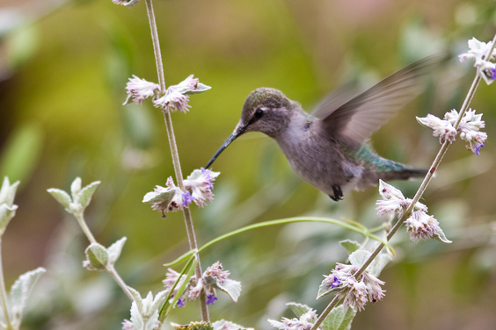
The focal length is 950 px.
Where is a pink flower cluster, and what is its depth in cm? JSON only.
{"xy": [180, 197], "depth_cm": 33.9}
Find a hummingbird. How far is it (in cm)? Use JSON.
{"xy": [335, 131], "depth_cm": 46.7}
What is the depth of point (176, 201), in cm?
33.9
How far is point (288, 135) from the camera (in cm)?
49.1
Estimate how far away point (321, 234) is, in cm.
58.7
